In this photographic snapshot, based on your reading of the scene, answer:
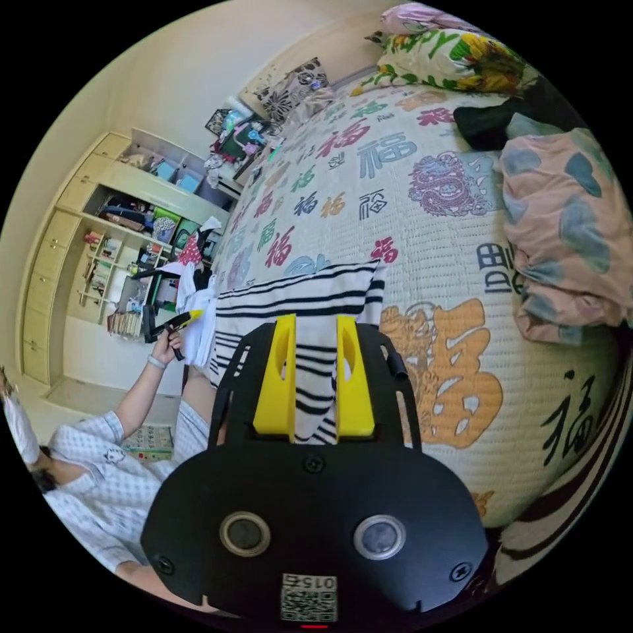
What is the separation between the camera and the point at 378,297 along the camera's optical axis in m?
0.243

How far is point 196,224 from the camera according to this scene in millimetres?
2011

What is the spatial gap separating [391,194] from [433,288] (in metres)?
0.196

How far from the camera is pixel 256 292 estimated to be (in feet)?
1.483

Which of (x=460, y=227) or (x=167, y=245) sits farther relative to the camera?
(x=167, y=245)

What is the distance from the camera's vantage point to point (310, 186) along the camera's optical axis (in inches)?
17.14

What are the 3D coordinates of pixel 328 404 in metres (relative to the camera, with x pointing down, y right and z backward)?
(0.115, 0.015, -0.248)

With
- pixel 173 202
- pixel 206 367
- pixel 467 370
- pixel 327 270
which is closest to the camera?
pixel 467 370

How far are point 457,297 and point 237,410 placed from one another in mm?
237

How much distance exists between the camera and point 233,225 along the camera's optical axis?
2.892ft

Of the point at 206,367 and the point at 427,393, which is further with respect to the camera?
the point at 206,367

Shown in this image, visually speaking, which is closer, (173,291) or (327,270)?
(327,270)

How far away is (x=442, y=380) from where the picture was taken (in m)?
0.174

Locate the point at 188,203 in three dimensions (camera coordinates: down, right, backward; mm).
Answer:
(-1638, -1779, -1838)

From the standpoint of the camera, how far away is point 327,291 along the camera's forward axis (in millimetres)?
290

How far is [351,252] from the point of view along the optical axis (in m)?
0.300

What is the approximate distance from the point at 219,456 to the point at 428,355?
0.218m

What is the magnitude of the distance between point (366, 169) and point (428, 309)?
0.345 m

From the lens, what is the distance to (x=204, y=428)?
445mm

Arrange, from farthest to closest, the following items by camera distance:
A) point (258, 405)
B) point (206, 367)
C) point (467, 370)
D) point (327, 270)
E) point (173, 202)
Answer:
point (173, 202)
point (206, 367)
point (327, 270)
point (467, 370)
point (258, 405)

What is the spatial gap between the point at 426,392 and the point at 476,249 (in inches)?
7.41

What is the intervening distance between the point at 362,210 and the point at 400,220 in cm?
8.6

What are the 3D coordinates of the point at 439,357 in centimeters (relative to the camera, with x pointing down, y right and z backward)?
(3.8, 13.9, -18.3)
